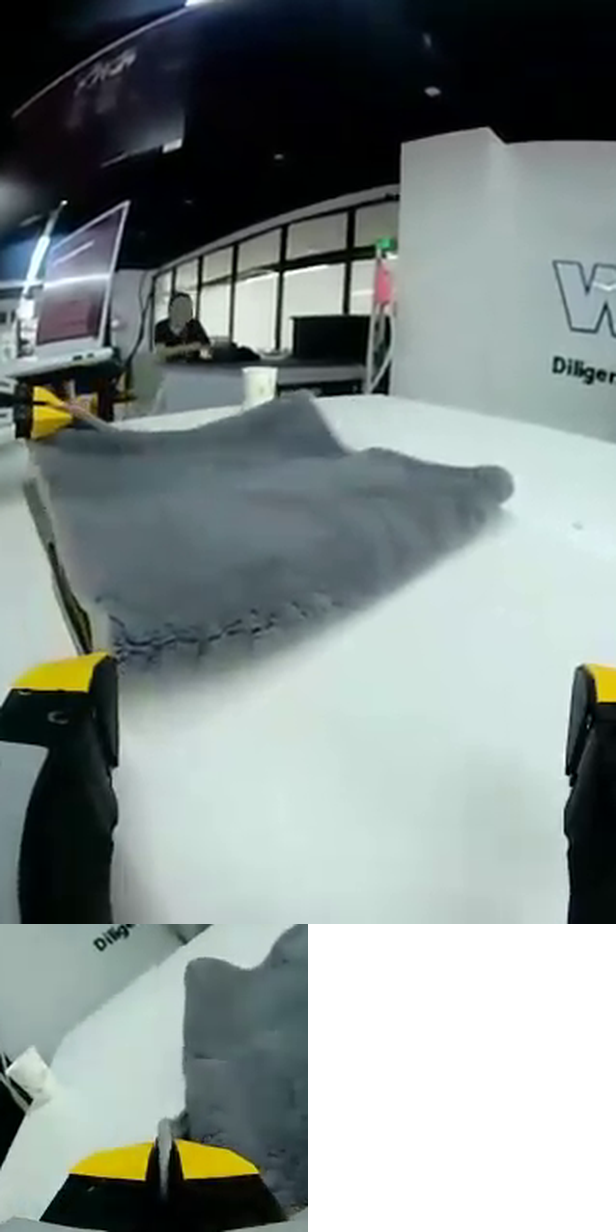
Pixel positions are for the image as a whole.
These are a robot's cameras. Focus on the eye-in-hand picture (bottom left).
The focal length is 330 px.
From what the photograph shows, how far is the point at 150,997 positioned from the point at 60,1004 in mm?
2046

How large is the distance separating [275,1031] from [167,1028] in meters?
0.232

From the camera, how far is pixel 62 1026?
2.622 m

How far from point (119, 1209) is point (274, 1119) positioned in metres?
0.144

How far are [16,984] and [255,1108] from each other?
8.542 ft

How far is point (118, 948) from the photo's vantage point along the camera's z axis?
246.4cm

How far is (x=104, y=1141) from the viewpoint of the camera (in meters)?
0.327

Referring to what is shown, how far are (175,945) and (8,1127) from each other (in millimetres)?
1927

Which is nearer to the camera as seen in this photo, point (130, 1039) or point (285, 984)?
point (285, 984)

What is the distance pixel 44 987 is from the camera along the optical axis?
2.484 meters

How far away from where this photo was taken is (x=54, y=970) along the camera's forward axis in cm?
245.1

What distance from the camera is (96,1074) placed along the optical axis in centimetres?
51.7

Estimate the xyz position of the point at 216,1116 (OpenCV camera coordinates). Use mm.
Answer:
(41, 27, 221)

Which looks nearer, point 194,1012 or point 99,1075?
point 194,1012

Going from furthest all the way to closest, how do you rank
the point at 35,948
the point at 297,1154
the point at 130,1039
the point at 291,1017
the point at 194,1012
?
the point at 35,948 > the point at 130,1039 > the point at 194,1012 > the point at 291,1017 > the point at 297,1154

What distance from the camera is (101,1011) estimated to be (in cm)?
96.1

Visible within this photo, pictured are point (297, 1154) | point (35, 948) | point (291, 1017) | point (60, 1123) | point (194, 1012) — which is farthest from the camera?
point (35, 948)

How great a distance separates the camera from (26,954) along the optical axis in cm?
236.0

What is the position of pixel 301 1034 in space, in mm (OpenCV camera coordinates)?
(109, -28, 230)

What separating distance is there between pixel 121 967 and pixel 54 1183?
2420 millimetres

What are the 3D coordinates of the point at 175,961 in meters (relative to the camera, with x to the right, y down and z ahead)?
(0.055, -0.302, 0.826)

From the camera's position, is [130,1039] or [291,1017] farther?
[130,1039]

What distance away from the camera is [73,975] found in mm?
2493
